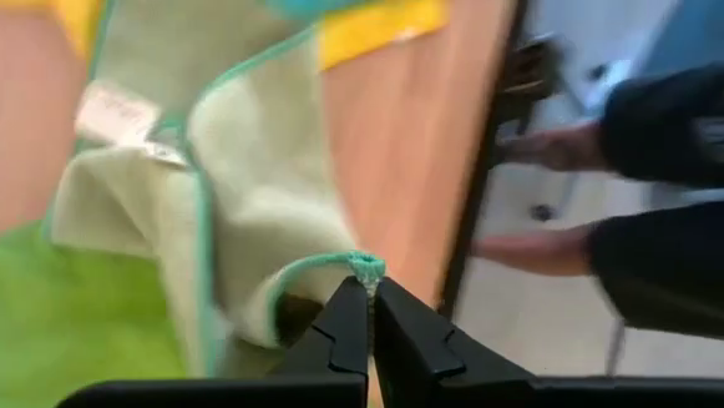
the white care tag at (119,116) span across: 48 millimetres.
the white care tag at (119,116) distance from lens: 281 millimetres.
